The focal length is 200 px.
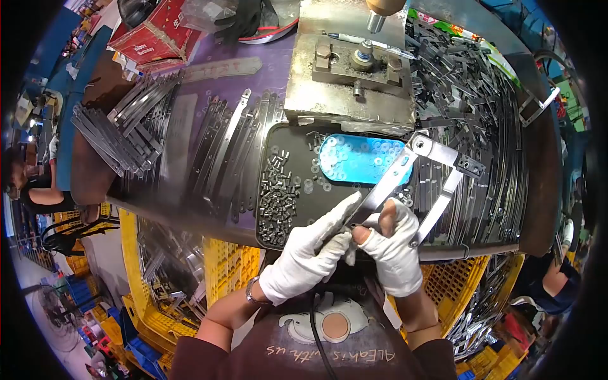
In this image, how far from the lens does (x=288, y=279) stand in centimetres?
20.3

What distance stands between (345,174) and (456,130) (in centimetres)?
33.0

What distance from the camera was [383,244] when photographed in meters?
0.18

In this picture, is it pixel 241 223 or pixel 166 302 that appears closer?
pixel 241 223

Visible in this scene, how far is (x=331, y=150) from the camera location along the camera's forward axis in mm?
288

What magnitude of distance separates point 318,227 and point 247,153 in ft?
0.76

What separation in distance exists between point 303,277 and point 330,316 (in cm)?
10.9

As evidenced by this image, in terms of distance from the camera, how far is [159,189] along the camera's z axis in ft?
1.26

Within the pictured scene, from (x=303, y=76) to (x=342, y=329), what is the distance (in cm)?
34.9

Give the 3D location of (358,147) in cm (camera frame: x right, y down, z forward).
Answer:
(8.9, -5.8, 28.8)

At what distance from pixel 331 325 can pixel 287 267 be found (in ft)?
0.40

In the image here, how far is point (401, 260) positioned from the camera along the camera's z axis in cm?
17.8

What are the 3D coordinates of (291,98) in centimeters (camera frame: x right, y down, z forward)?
(-1.2, -11.2, 23.4)

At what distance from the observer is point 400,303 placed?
24.8cm

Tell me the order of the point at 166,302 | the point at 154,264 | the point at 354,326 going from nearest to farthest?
1. the point at 354,326
2. the point at 154,264
3. the point at 166,302

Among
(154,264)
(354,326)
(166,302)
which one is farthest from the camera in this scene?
(166,302)

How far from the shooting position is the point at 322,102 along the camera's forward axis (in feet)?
0.76

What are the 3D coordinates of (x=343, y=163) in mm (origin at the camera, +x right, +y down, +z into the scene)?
(64, -34, 290)

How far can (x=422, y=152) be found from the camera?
134mm

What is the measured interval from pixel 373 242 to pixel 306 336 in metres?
0.15

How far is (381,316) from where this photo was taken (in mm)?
262

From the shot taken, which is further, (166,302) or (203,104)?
(166,302)
